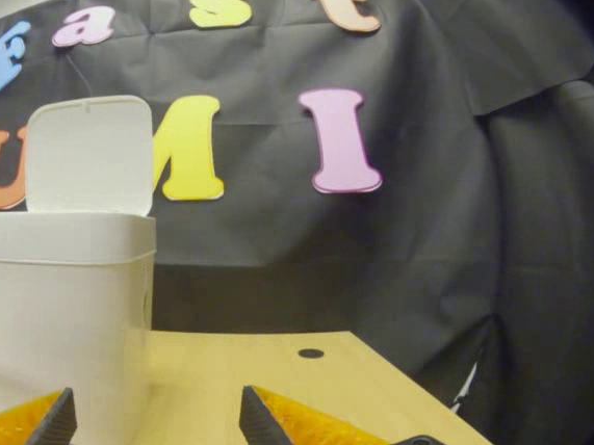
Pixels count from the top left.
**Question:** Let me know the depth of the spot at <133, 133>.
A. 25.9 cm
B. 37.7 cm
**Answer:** B. 37.7 cm

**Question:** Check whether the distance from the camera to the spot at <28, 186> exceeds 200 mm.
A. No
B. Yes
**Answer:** B. Yes

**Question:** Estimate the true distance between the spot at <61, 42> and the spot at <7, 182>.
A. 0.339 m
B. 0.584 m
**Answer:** B. 0.584 m

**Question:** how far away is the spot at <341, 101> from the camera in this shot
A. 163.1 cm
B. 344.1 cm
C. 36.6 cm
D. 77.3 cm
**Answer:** D. 77.3 cm

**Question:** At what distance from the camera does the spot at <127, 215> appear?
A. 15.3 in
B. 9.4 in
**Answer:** B. 9.4 in

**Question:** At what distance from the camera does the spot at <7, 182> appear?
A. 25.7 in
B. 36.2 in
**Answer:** A. 25.7 in

